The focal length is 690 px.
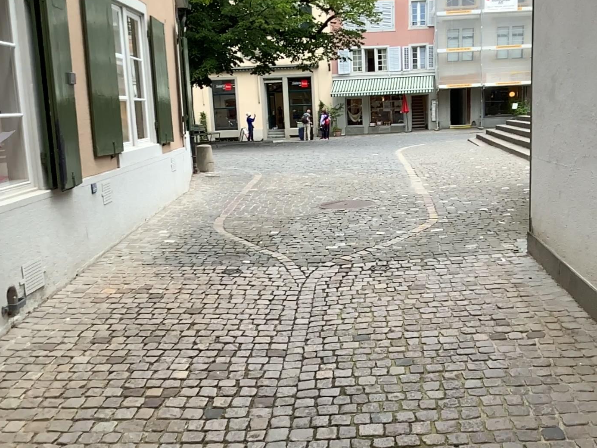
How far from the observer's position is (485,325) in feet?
12.9

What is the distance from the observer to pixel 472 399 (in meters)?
3.04

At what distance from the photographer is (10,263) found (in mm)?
4483

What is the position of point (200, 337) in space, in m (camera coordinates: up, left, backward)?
(-0.67, 0.57, -4.10)

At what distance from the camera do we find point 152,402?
327 centimetres

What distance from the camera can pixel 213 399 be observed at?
3290 mm

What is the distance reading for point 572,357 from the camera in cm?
336

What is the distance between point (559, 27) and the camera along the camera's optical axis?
4.27 meters

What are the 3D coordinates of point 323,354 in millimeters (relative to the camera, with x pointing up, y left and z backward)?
(-708, -139, -3744)

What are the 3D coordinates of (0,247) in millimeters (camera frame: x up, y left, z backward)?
(-148, 1872, -4447)

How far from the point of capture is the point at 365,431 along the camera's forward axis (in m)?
2.86

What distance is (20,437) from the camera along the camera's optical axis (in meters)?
2.97
